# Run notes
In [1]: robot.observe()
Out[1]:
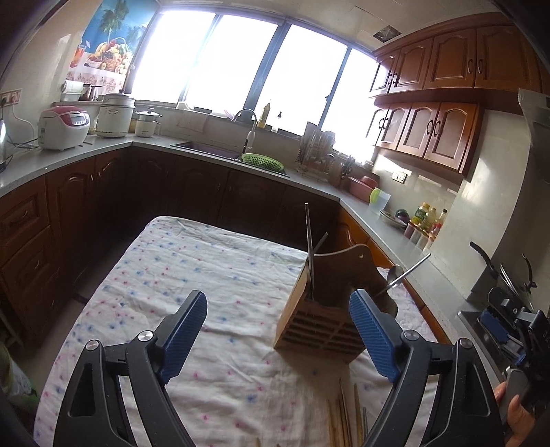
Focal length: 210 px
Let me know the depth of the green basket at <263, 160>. Around 128.7 cm.
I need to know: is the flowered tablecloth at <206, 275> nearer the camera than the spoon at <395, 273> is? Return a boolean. False
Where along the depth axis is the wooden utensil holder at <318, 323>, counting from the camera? Around 26.6 cm.
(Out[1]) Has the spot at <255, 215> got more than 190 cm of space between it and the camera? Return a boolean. False
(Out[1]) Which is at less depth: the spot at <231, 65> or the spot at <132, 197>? The spot at <132, 197>.
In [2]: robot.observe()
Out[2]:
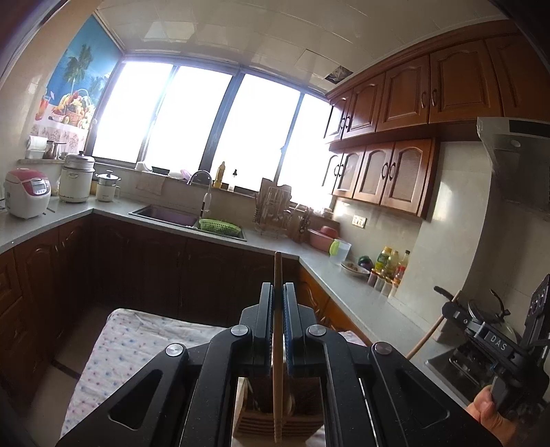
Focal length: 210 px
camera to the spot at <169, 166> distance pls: Around 168.0 cm.
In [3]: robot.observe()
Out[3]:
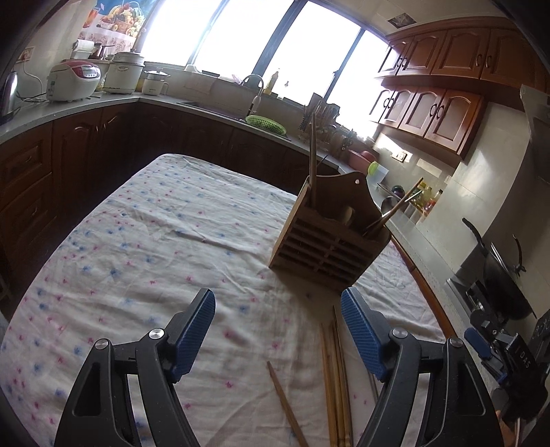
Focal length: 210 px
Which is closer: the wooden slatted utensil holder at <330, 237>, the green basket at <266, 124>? The wooden slatted utensil holder.
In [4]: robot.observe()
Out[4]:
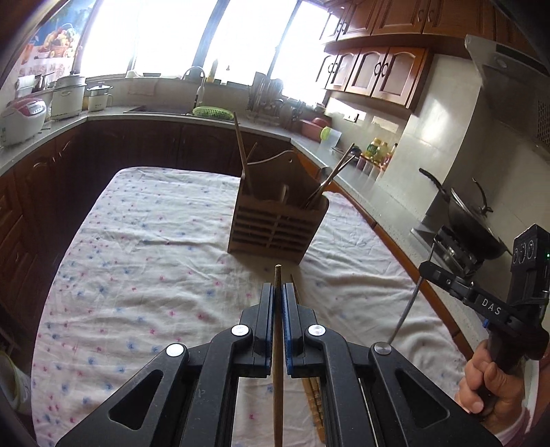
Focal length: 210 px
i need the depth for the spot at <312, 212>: Around 34.0 cm.
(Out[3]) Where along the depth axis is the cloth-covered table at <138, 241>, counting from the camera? Around 24.6 cm.
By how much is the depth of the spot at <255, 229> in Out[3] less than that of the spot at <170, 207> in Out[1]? 85.4 cm.
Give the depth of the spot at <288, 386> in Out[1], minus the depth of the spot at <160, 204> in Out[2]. -129.0 cm.
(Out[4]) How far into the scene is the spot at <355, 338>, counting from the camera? Around 29.7 cm.
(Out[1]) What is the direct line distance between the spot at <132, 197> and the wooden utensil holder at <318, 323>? Around 145.0 cm.
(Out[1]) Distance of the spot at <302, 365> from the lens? Around 28.1 cm.
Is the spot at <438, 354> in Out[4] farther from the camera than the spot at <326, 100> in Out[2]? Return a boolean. False
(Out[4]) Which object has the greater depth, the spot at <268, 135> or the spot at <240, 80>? The spot at <240, 80>.
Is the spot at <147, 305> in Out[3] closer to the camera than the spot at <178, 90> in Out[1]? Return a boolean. True
